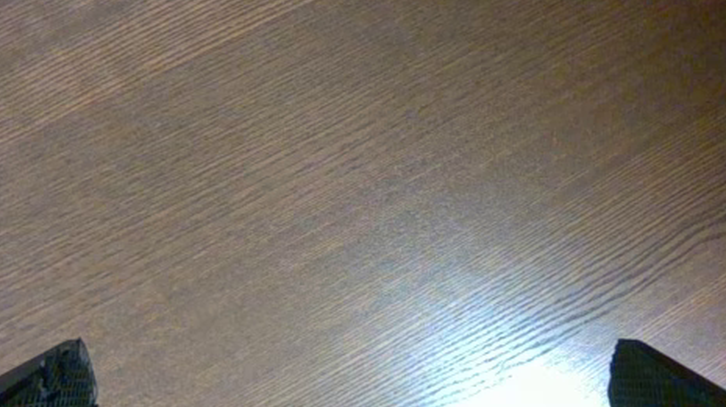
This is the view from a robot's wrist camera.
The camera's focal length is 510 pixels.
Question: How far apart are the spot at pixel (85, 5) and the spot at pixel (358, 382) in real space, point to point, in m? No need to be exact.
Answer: It comes to 0.28 metres.

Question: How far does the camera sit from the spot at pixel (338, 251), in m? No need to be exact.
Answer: 0.31 metres.

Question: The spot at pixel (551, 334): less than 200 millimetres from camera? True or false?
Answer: False

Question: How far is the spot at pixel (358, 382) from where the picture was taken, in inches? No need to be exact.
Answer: The depth is 13 inches.

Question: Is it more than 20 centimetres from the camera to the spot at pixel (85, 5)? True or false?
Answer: True

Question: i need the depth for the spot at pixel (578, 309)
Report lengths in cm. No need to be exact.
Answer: 35 centimetres from the camera.

